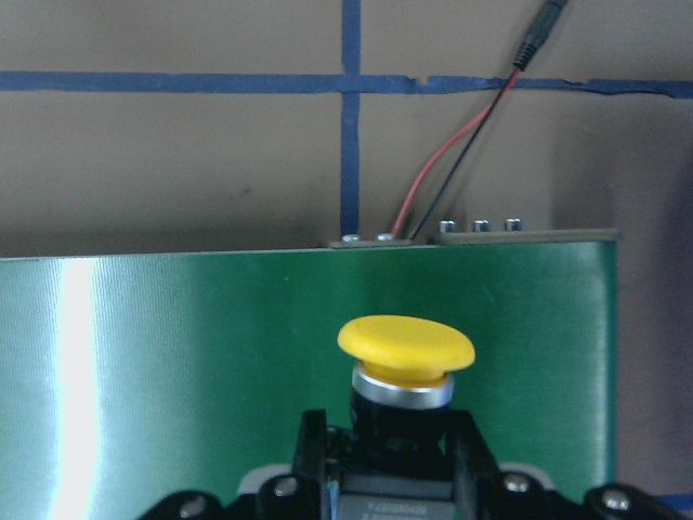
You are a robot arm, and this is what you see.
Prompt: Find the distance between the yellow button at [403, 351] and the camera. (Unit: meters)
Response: 0.150 meters

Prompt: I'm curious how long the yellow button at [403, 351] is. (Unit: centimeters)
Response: 4.2 centimeters

